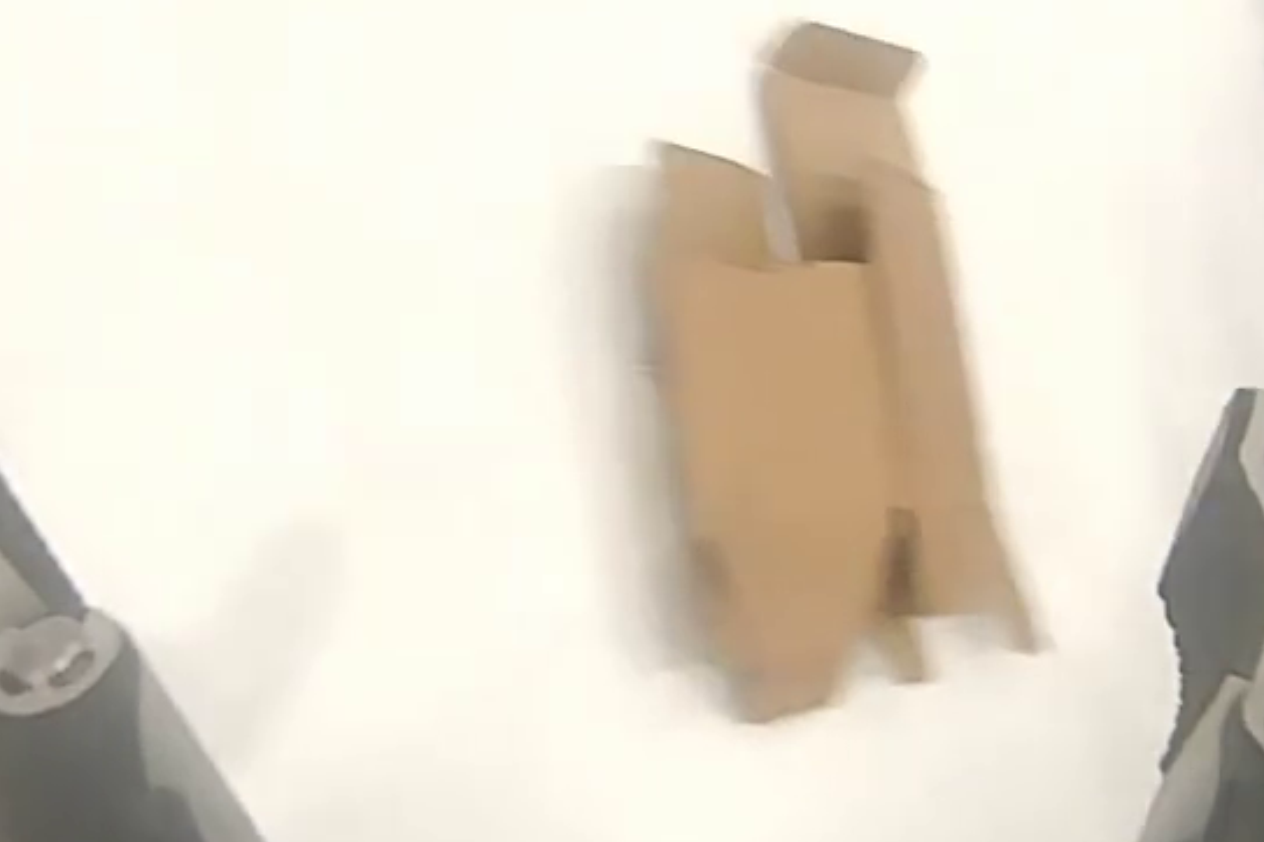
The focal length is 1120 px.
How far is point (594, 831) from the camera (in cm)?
28.6
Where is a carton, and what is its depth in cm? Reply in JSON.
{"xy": [820, 429], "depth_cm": 33.3}
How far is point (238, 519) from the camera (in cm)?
25.3
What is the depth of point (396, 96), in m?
0.30
